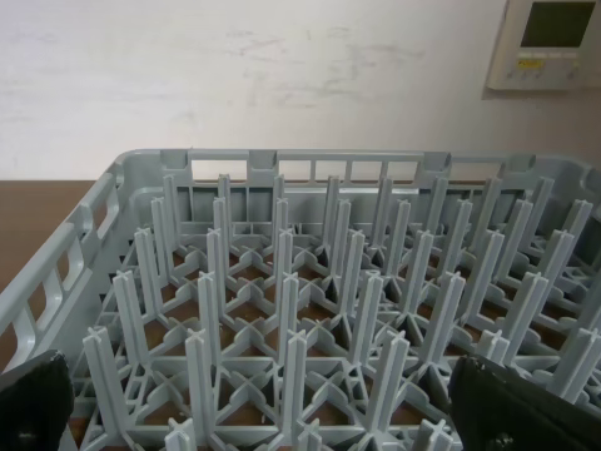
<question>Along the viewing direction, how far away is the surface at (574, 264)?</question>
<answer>Approx. 44 cm</answer>
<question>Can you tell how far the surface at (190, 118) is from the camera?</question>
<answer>Approx. 56 cm</answer>
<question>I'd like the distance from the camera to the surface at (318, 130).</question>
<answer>Approx. 60 cm</answer>
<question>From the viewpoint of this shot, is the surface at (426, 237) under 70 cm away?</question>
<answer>Yes</answer>
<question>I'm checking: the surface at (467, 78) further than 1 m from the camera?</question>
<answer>No</answer>
